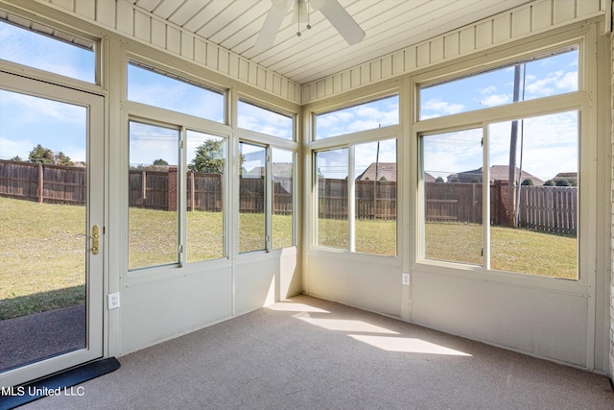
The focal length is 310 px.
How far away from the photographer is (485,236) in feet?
9.26

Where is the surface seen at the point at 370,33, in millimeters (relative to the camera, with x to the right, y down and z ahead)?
(597, -1607, 2859)

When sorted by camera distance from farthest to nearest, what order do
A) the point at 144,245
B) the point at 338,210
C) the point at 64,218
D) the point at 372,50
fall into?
the point at 338,210 > the point at 372,50 > the point at 144,245 > the point at 64,218

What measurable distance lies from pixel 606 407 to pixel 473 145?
210cm

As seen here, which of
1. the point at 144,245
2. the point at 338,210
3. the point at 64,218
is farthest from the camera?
the point at 338,210

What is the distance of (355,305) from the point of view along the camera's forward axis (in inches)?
145

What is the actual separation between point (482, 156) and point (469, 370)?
6.01ft

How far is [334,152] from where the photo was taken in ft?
13.1

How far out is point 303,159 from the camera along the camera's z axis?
4188 mm

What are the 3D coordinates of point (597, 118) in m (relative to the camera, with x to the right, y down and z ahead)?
(2.17, -0.65, 2.28)

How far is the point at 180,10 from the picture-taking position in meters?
2.55

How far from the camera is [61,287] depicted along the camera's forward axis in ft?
7.44

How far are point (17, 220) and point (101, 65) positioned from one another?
1298mm

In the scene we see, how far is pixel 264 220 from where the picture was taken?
3775 mm

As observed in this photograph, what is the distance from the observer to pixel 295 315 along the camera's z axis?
11.3 ft

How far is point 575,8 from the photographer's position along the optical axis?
230cm

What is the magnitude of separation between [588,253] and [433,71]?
2049 mm

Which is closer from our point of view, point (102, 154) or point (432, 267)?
point (102, 154)

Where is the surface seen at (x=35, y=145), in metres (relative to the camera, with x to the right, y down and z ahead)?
(-1.90, -0.42, 2.13)

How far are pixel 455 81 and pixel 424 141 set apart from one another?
2.06 ft

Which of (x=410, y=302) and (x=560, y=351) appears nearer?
(x=560, y=351)

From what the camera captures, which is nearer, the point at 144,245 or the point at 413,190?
the point at 144,245

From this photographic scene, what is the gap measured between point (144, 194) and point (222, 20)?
1675mm
